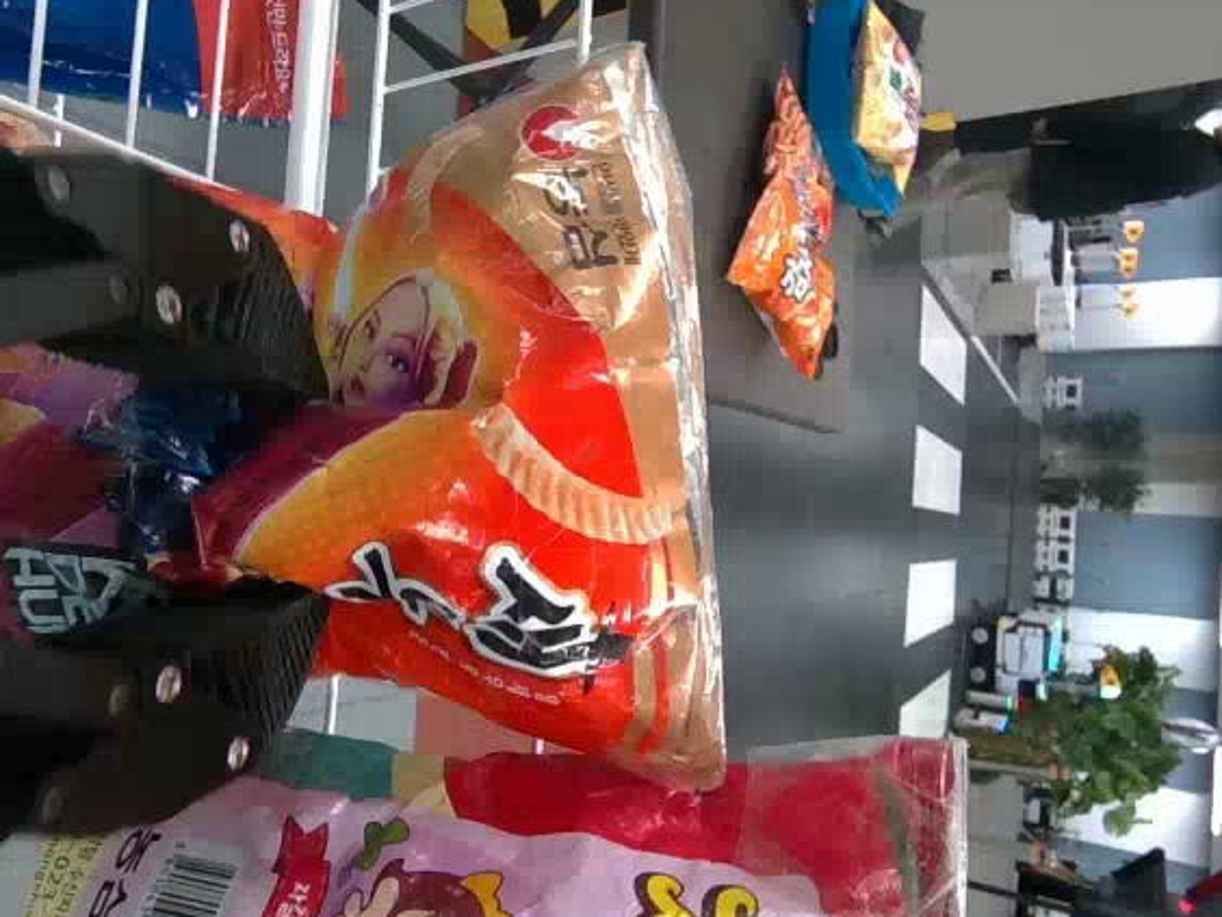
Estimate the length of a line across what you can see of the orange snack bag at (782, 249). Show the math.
True size ≈ 33.1 cm
Edges: (782, 79), (782, 345)
Apparent size = 345 - 79 = 266 px
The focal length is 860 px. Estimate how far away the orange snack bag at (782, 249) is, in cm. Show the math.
Depth = focal length · true size / apparent size = 860 · 33.1 / 266 = 107.0 cm
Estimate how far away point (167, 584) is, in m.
0.152
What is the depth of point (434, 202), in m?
0.167
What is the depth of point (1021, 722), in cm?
651.3
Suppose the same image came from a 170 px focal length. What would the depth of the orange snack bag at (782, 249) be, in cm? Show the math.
Depth = focal length · true size / apparent size = 170 · 33.1 / 266 = 21.2 cm
